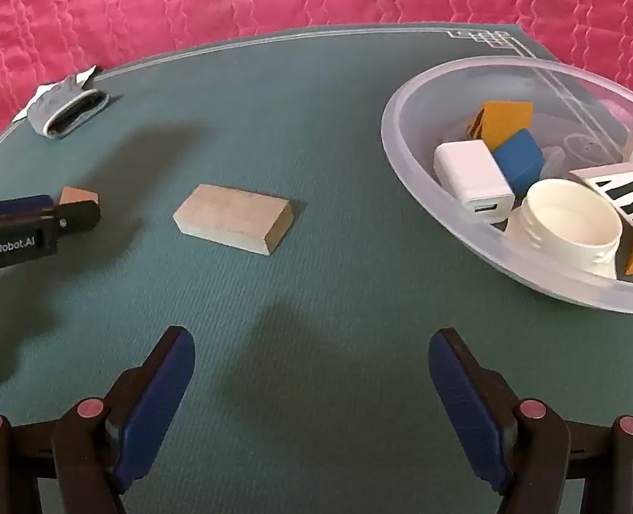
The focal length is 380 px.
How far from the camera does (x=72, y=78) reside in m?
0.412

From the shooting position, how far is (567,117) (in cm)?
22.4

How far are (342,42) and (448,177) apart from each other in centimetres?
29.0

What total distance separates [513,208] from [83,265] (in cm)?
24.7

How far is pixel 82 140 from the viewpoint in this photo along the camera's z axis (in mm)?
315

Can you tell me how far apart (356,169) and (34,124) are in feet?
1.383

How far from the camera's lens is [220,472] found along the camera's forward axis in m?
0.116

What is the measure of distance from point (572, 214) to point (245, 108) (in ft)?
0.833

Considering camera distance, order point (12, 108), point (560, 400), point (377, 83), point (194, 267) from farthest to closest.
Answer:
point (12, 108), point (377, 83), point (194, 267), point (560, 400)

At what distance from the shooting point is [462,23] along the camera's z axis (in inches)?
15.63

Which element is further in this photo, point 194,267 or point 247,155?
point 247,155

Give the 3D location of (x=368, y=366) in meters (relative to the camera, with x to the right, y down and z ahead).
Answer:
(0.020, 0.042, 0.139)

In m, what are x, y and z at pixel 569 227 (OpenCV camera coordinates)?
(0.109, -0.011, 0.135)

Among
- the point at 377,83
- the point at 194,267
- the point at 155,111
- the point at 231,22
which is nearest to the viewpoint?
the point at 194,267

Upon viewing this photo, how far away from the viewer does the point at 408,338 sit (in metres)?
0.144

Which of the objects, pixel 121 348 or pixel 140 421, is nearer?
pixel 140 421

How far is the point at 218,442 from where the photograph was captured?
4.89 inches

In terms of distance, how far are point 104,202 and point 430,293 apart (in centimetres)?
22.0

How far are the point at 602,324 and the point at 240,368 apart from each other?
156 millimetres

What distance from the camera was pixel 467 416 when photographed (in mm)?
80

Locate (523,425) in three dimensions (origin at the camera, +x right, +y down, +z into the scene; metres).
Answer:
(0.045, 0.037, 0.067)

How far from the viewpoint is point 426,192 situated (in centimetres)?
14.8

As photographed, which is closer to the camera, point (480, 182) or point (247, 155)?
point (480, 182)
